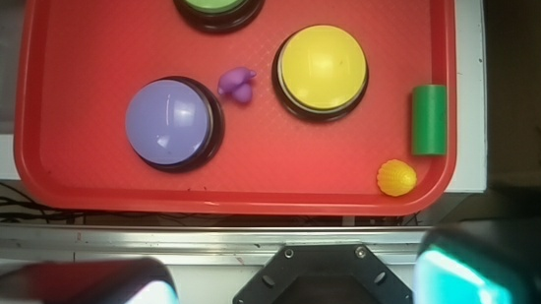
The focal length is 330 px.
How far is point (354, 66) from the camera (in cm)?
26.8
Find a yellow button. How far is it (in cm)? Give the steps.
Position in the image: (320, 69)
Endpoints: (278, 68), (366, 68)
Size in pixels = 366 − 278 = 88 px
True size ≈ 7.3 cm
Depth = focal length × true size ÷ size in pixels = 330 × 7.3 ÷ 88 = 27.4 cm
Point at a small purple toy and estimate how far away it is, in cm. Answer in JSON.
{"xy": [238, 85], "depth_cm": 27.2}
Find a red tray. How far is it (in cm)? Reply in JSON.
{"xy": [39, 168], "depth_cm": 28.4}
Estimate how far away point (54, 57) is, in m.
0.293
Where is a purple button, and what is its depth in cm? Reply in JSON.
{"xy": [173, 124], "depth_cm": 26.5}
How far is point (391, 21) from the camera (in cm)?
30.7
